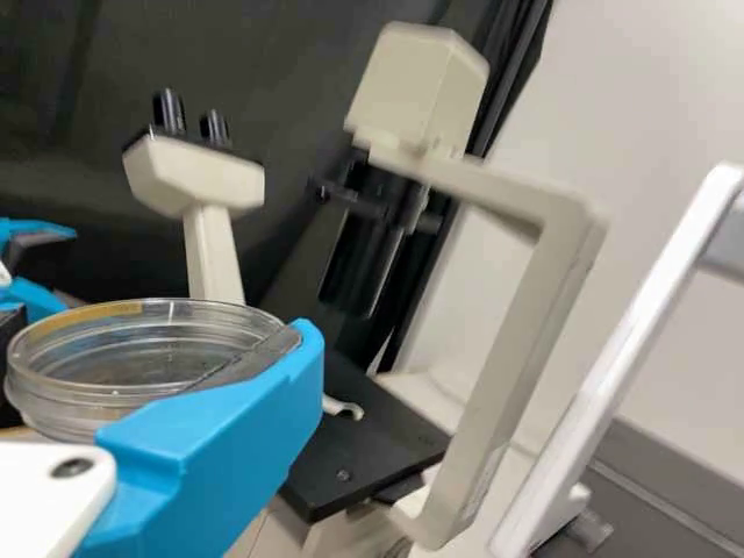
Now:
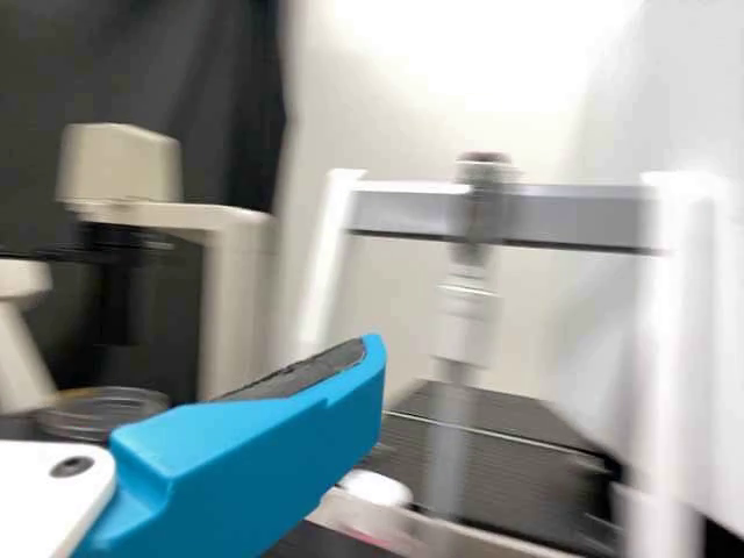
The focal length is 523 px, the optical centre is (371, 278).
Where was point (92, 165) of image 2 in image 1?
[400, 87]
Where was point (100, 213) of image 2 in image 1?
[391, 151]
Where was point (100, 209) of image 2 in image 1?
[393, 147]
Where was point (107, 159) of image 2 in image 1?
[423, 85]
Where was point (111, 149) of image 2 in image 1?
[433, 73]
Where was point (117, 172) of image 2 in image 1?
[432, 106]
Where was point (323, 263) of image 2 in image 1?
[651, 297]
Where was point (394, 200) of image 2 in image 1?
out of view
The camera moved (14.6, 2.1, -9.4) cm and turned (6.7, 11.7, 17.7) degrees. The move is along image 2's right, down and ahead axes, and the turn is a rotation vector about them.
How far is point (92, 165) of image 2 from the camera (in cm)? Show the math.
Same point in image 1: (400, 87)
Lens distortion: small
With the camera's turn undone = (400, 87) rotated by (-6.7, -11.7, -17.7) degrees = (245, 166)
Parallax in x = 245 - 92 = 153 px
Pixels from centre = 245 - 371 = -126 px
Depth = (focal length * move right - pixels from centre * move ahead) / parallax = (523 * 14.6 - (-126) * (-9.4)) / 153 = (7635.8 - 1184.4) / 153 = 6451.4 / 153 = 42.2 cm
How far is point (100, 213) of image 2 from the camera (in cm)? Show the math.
Same point in image 1: (391, 151)
Lens distortion: small
With the camera's turn undone = (391, 151) rotated by (-6.7, -11.7, -17.7) degrees = (255, 228)
Parallax in x = 255 - 100 = 155 px
Pixels from centre = 255 - 371 = -116 px
Depth = (focal length * move right - pixels from centre * move ahead) / parallax = (523 * 14.6 - (-116) * (-9.4)) / 155 = (7635.8 - 1090.4) / 155 = 6545.4 / 155 = 42.2 cm
